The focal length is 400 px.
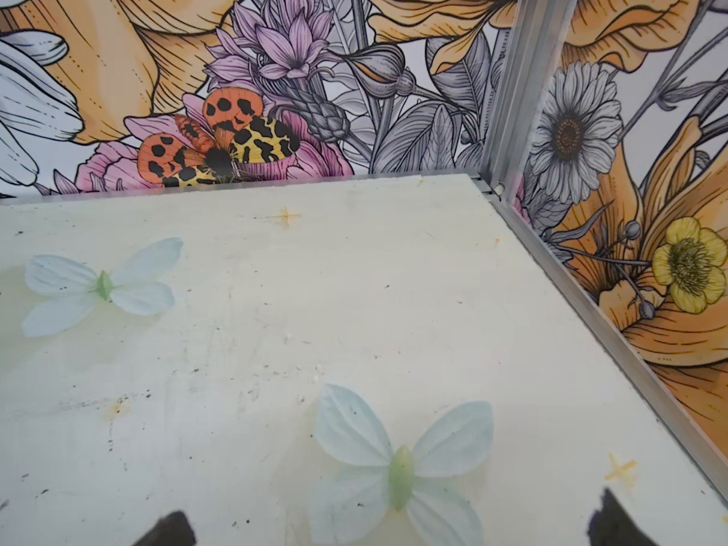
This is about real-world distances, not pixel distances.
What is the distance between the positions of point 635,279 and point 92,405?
39.7 cm

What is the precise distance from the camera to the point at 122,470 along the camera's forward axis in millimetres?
206

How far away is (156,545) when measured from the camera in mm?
80

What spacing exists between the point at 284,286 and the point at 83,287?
13.6cm

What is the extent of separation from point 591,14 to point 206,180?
389 millimetres

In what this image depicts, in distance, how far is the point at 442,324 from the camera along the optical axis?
283 millimetres

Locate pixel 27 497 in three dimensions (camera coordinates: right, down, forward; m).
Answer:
(-0.157, 0.100, 0.196)

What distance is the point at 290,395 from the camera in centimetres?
23.8

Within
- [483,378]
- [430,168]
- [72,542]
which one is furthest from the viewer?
[430,168]

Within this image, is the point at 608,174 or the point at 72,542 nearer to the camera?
the point at 72,542

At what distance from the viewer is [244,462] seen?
0.208m

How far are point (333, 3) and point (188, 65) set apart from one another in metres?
0.134

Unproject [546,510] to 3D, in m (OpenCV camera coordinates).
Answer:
(0.094, 0.114, 0.192)

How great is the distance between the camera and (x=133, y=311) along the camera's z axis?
0.283 meters

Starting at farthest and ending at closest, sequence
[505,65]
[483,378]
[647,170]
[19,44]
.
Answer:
[505,65]
[19,44]
[647,170]
[483,378]

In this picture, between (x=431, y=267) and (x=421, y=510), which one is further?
(x=431, y=267)

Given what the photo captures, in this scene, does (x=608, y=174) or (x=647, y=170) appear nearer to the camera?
(x=647, y=170)

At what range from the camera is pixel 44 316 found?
27.7 centimetres

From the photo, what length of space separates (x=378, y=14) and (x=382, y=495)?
0.368 metres

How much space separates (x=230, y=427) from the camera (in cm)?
22.3

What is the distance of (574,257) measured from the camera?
39.5cm

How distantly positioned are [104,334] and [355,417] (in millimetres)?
169

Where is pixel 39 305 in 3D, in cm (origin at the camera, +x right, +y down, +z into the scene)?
(-21.3, 2.1, 28.4)
